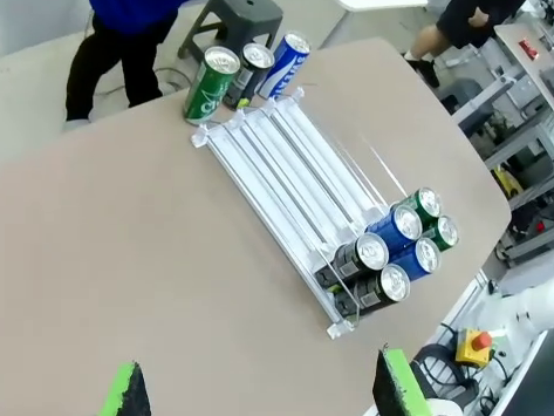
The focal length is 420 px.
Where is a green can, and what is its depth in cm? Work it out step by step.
Pixel: (220, 66)
Opposite edges: (195, 79), (224, 93)
Apparent size = sqrt((224 - 195)**2 + (93 - 79)**2) = 32 px
Actual size ~ 4.6 cm
Depth = focal length * actual size / apparent size = 420 * 4.6 / 32 = 60.4 cm
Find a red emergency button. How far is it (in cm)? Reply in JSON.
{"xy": [483, 341], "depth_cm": 80.1}
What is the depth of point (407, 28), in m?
2.977
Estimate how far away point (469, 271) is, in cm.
79.1
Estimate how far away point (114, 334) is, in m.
0.511
